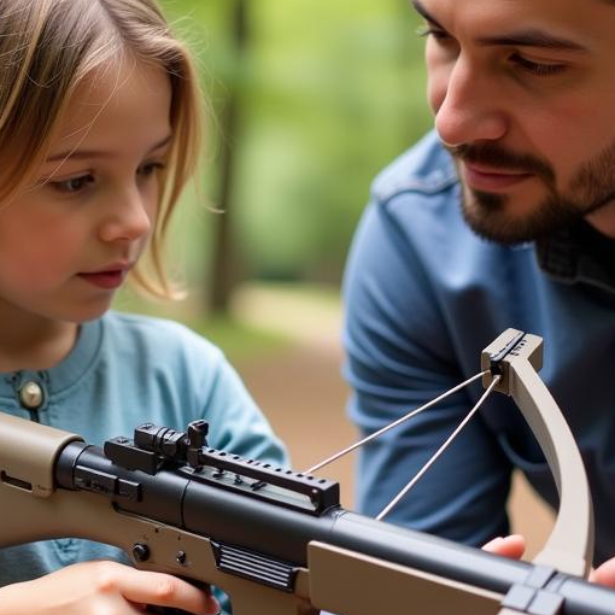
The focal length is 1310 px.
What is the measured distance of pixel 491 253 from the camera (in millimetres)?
2484

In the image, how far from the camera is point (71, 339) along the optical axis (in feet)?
7.03

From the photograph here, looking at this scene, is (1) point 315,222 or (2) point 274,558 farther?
(1) point 315,222

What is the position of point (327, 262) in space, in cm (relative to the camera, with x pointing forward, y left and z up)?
(2667, -40, 91)

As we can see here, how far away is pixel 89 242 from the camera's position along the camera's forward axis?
189 cm

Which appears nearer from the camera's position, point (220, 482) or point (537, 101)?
point (220, 482)

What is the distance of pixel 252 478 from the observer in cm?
155

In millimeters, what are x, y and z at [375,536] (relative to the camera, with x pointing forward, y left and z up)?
(1411, -74, -247)

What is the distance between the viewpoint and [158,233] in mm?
2268

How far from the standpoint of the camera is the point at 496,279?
2.45 meters

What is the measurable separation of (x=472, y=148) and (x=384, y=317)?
448mm

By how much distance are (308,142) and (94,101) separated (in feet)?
63.1

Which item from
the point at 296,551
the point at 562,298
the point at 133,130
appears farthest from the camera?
the point at 562,298

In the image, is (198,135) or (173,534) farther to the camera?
(198,135)

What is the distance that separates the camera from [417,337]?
98.4 inches

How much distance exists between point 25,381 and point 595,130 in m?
1.00

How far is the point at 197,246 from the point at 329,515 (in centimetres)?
2026

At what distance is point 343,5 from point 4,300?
17.4 meters

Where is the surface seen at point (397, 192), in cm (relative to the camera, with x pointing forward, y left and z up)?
(258, -17, 22)

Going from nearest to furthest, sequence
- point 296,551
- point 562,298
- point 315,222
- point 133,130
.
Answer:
point 296,551
point 133,130
point 562,298
point 315,222

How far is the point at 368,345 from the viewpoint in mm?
2530

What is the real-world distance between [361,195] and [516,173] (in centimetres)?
2153

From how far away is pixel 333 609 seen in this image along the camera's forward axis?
144cm
